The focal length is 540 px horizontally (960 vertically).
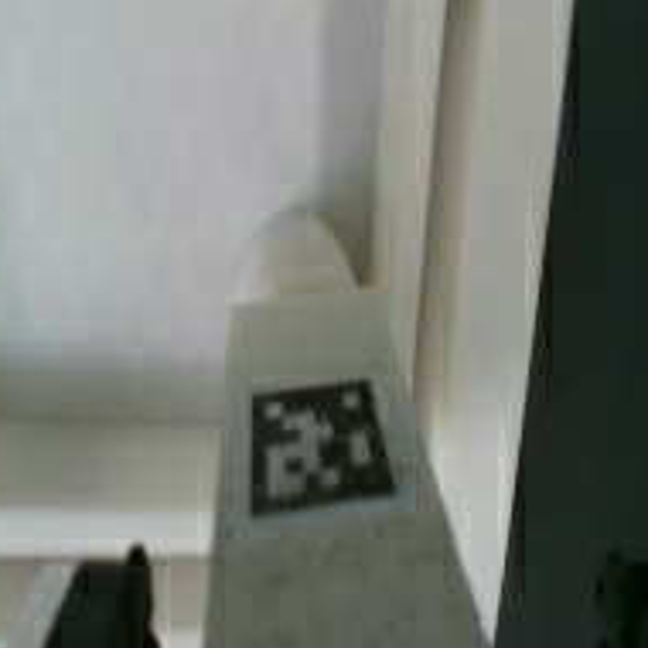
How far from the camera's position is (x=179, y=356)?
0.457 ft

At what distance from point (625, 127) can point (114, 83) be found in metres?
0.134

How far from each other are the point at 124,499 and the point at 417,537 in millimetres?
80

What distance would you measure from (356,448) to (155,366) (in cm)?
8.0

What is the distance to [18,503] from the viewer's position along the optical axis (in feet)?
0.386

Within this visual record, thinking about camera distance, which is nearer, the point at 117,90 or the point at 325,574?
the point at 325,574

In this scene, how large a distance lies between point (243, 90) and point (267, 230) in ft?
0.065

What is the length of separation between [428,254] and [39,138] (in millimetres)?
90

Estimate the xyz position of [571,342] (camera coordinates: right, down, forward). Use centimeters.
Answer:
(7.4, 0.3, 16.0)

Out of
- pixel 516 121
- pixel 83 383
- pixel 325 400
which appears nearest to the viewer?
pixel 325 400

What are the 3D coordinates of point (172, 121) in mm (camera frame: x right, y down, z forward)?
(-36, -27, 128)

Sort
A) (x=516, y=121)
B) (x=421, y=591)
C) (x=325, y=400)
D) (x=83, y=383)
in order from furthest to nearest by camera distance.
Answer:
(x=83, y=383)
(x=516, y=121)
(x=325, y=400)
(x=421, y=591)

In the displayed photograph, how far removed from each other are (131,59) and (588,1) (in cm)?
11.5

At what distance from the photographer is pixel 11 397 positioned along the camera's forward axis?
0.445 feet

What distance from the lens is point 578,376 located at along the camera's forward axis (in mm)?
162

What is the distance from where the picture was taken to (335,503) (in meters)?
0.069

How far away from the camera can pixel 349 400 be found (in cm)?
8.2

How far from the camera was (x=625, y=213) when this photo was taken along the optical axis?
0.153 m

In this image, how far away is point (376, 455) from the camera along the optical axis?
74 mm

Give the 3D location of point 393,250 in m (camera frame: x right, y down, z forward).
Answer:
(0.017, -0.010, 0.127)

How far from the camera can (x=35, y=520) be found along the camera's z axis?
0.381 ft

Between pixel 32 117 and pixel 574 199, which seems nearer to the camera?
pixel 32 117

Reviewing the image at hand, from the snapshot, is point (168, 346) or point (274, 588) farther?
point (168, 346)
